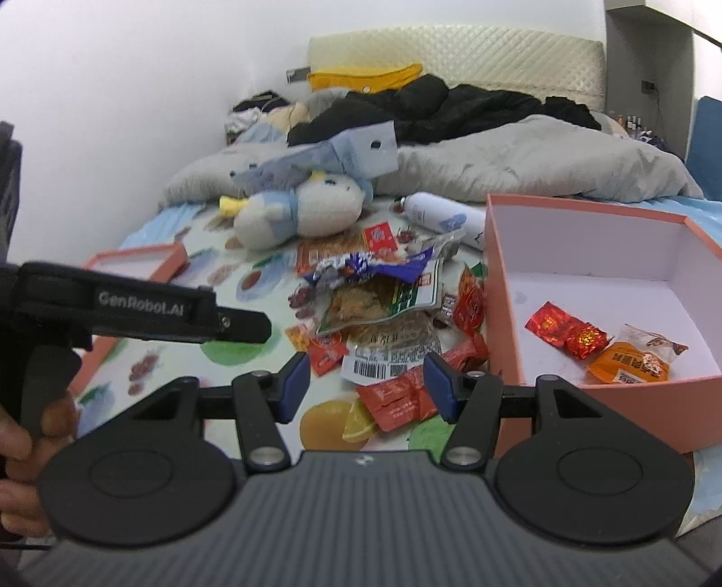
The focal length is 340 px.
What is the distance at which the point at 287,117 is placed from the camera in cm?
136.4

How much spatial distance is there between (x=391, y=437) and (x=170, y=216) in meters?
0.82

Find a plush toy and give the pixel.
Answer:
(298, 212)

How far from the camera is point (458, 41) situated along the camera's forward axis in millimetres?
1494

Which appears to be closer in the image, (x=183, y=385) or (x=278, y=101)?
(x=183, y=385)

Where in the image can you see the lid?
(136,267)

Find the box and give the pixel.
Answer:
(587, 289)

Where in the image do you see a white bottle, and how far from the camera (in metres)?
[447,219], 0.514 metres

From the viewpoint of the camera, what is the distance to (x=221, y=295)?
0.48 meters

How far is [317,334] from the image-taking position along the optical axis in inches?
15.03

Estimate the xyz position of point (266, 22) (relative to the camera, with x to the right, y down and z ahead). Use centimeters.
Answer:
(-66.5, -170.5, 166.1)

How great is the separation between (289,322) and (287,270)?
4.86 inches

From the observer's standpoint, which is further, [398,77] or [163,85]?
[398,77]

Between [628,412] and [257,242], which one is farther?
[257,242]

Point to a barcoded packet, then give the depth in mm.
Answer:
(388, 352), 350 mm

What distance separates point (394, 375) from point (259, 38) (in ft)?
7.70

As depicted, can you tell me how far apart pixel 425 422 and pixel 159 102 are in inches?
65.05

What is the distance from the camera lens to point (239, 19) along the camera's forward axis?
1575 mm

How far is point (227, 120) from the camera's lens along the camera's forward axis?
1727 mm

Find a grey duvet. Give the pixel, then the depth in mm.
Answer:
[519,158], 637 mm

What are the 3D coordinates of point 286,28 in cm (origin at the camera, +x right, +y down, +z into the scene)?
(-51.7, -163.2, 168.0)

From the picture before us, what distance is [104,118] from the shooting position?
0.90m

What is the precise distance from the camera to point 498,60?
1.49 meters
